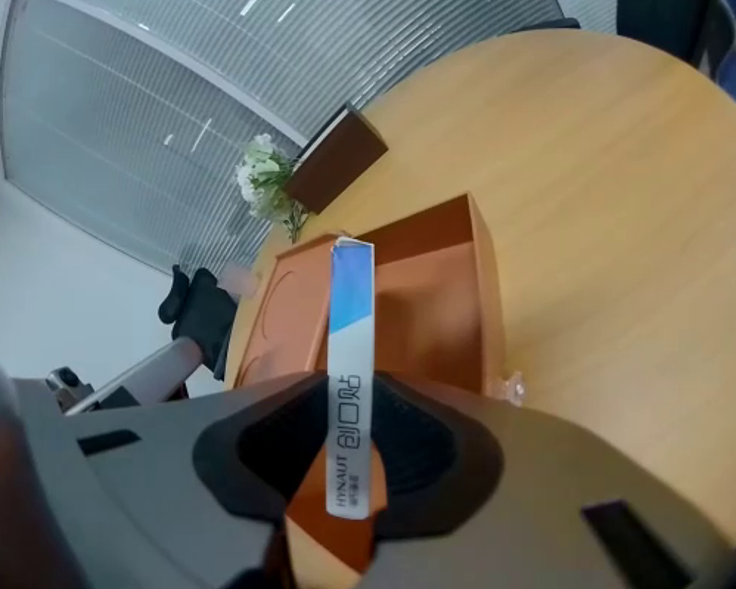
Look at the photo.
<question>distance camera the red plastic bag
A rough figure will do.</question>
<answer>not in the image</answer>
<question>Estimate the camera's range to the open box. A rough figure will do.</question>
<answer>0.19 m</answer>
